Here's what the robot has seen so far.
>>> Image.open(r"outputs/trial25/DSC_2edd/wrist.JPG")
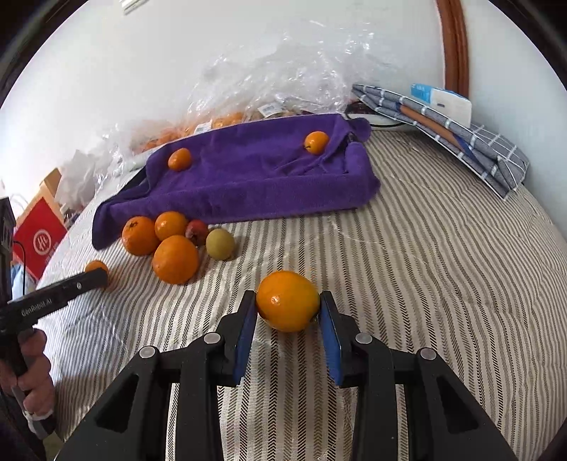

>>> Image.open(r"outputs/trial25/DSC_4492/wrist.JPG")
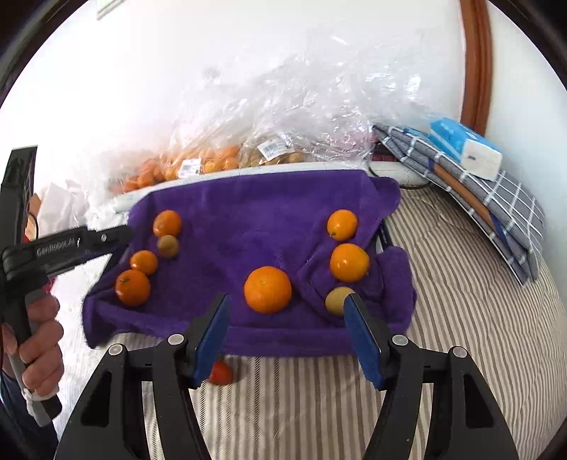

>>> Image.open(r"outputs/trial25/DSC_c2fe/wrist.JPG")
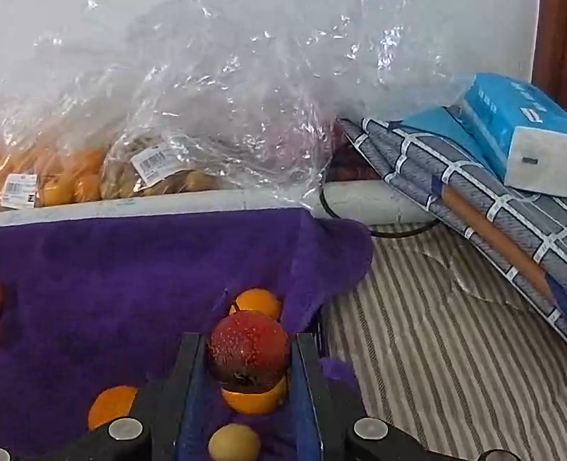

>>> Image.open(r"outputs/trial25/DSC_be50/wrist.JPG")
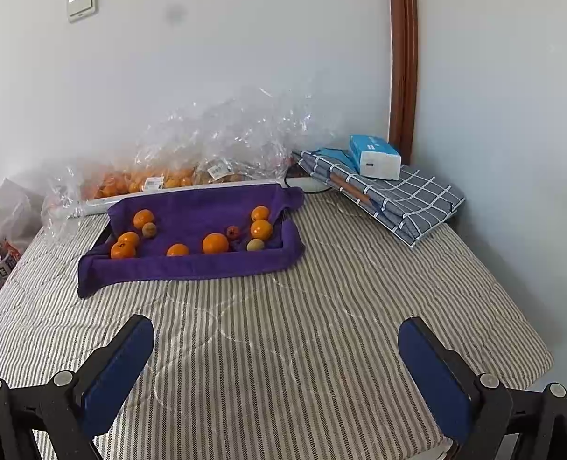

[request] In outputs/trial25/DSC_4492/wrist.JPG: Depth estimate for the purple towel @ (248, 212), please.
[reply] 273 mm
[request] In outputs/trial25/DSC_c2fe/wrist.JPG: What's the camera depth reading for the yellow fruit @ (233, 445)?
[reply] 192 mm
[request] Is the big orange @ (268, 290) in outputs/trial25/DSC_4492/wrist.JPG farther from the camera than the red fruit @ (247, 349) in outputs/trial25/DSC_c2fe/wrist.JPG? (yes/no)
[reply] yes
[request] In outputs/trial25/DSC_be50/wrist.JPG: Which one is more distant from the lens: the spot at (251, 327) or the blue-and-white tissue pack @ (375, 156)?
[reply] the blue-and-white tissue pack @ (375, 156)
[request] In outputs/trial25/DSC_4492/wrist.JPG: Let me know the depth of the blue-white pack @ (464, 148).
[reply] 222 mm
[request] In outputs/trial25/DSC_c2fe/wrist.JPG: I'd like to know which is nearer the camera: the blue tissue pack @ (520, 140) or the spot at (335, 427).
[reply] the spot at (335, 427)
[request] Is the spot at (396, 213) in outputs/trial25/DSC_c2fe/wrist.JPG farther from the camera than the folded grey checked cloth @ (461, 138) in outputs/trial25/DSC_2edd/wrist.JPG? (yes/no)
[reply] yes
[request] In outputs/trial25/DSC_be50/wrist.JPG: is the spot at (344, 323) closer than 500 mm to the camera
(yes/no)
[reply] yes
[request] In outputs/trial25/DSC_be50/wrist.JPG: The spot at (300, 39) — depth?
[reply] 581 mm
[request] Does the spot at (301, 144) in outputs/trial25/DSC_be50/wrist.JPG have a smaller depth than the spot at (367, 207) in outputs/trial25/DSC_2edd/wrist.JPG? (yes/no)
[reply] no
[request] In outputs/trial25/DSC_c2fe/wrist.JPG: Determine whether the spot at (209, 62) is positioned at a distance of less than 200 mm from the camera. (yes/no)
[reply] no
